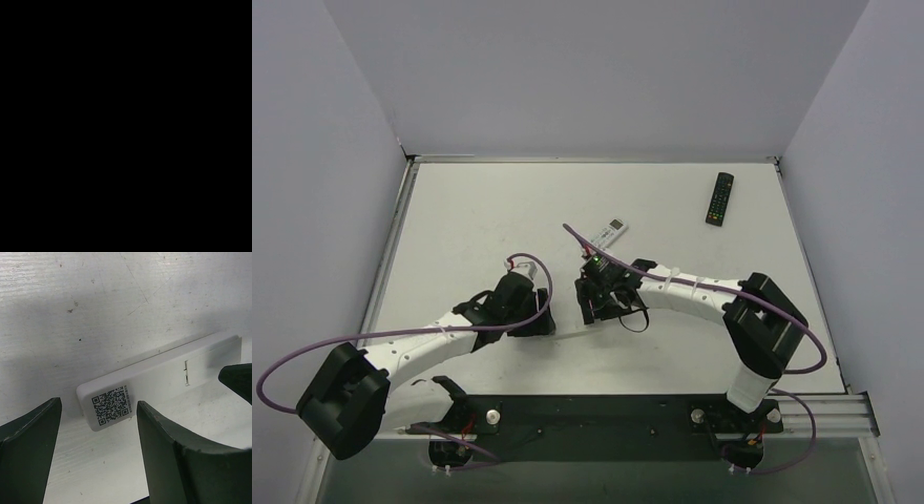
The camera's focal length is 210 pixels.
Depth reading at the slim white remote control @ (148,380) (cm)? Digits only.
16.1

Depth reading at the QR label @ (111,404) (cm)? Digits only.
15.6

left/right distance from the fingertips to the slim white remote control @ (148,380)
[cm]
3.8 to the right

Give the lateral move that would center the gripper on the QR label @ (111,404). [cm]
1.0 to the right

